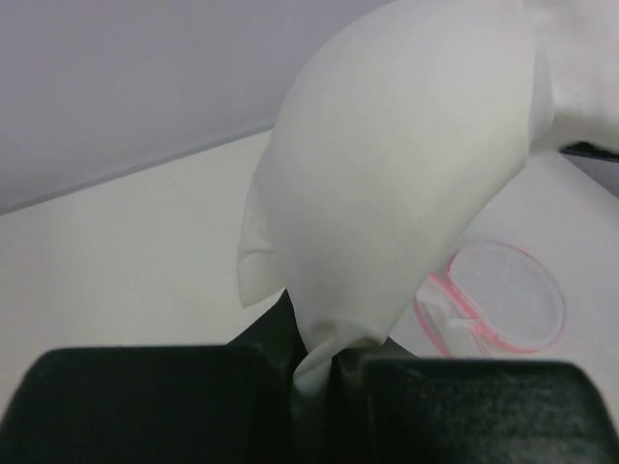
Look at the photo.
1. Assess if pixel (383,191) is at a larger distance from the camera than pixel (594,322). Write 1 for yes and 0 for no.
0
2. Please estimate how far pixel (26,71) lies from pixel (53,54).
3.8 centimeters
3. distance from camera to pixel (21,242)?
52.5 centimeters
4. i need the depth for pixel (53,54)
46.1 centimeters
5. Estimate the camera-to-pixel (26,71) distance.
45.9 centimeters
